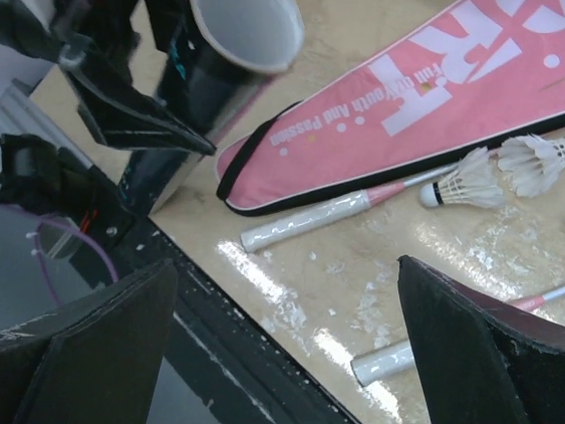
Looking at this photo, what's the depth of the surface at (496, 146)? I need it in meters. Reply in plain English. The surface at (496, 146) is at a depth of 0.430 meters.
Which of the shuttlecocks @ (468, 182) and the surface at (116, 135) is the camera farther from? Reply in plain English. Ranking the shuttlecocks @ (468, 182) and the surface at (116, 135) by depth, the farther comes out as the shuttlecocks @ (468, 182).
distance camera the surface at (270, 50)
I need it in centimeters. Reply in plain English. The camera sees the surface at (270, 50) at a depth of 23.0 centimeters.
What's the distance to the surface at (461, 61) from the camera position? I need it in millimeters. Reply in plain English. Seen from the camera, the surface at (461, 61) lies at a depth of 459 millimeters.
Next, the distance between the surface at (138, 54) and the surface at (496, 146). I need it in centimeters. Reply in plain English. The surface at (138, 54) and the surface at (496, 146) are 54.6 centimeters apart.
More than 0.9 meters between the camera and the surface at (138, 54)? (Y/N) N.
